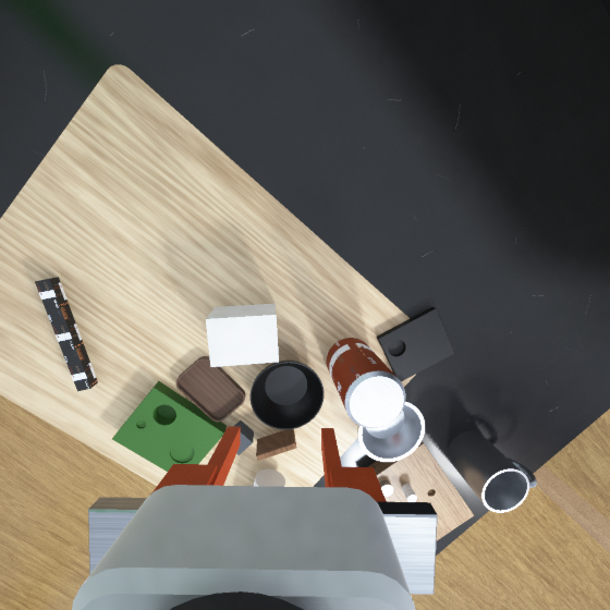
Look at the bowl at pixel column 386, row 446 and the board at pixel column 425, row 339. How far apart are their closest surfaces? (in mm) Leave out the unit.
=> 21
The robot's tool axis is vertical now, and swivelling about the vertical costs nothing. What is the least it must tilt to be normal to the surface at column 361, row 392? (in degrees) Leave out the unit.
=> 1
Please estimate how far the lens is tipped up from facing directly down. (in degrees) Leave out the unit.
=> 13
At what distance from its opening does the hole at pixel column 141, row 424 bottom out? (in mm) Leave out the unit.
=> 4
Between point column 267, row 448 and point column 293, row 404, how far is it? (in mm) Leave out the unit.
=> 67
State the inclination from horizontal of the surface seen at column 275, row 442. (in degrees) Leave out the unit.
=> 90
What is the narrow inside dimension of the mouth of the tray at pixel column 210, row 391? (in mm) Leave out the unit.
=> 53
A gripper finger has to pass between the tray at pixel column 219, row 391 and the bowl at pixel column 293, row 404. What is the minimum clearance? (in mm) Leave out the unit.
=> 18
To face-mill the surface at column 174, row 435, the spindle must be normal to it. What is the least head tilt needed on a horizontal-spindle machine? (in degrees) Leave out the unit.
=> 90
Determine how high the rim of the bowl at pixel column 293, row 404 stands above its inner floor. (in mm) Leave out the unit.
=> 30
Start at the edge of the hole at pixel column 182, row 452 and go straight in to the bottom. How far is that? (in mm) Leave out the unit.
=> 3
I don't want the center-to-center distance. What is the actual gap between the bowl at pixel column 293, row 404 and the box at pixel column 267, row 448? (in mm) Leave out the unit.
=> 21
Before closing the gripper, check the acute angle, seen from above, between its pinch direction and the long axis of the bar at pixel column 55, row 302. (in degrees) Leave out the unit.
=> 78
